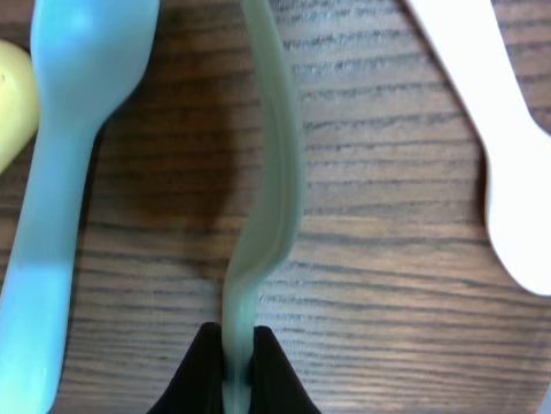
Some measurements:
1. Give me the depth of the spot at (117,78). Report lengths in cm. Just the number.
8.1
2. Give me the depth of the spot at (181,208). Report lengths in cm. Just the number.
10.2
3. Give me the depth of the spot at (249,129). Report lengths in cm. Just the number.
9.7
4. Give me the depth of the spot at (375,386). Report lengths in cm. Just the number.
13.3
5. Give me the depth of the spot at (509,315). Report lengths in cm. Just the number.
12.7
